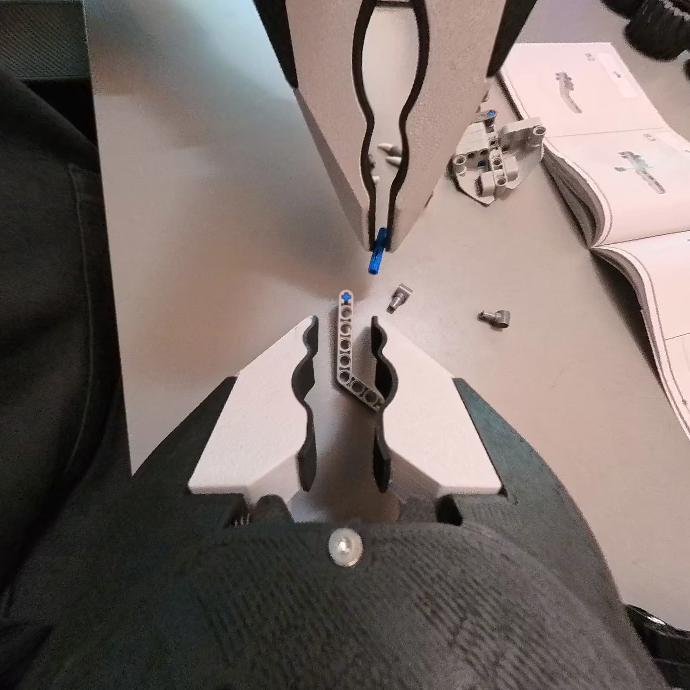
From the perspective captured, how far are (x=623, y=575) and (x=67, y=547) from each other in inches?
9.92

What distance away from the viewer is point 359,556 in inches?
1.94

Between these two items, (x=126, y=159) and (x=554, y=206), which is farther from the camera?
(x=554, y=206)

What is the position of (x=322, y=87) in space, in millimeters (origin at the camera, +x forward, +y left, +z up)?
(94, 7, 83)

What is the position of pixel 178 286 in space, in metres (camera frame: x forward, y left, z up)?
(0.155, 0.089, 0.031)

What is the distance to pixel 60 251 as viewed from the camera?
0.14 meters

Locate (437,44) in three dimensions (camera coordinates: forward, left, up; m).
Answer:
(0.083, -0.026, 0.086)

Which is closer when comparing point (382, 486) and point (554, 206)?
point (382, 486)

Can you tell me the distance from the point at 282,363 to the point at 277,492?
0.04 m

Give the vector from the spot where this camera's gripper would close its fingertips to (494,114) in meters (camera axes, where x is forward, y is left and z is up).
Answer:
(0.039, -0.099, 0.138)

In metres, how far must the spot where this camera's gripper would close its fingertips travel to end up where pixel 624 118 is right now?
0.29

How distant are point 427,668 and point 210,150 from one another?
9.41 inches

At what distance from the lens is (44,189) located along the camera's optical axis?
0.14 metres

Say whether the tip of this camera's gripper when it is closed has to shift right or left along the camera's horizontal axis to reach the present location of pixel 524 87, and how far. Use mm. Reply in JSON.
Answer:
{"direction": "right", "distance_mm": 142}

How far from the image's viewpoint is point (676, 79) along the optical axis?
26.0 cm

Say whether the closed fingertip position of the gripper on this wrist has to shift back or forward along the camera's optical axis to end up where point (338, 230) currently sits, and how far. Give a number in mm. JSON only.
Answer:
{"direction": "forward", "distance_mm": 24}

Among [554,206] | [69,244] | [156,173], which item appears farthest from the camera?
[554,206]

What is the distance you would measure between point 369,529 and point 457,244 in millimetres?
176

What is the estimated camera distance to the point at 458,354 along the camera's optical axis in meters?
0.16

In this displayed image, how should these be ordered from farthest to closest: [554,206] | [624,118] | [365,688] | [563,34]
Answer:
[563,34] > [624,118] > [554,206] > [365,688]

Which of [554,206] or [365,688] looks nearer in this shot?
[365,688]

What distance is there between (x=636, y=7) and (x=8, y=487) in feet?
1.86

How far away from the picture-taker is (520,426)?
15.4 centimetres

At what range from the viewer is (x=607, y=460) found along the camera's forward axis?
0.15 meters

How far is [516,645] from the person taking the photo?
40mm

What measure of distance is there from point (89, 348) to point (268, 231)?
0.11 metres

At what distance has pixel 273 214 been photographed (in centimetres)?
17.5
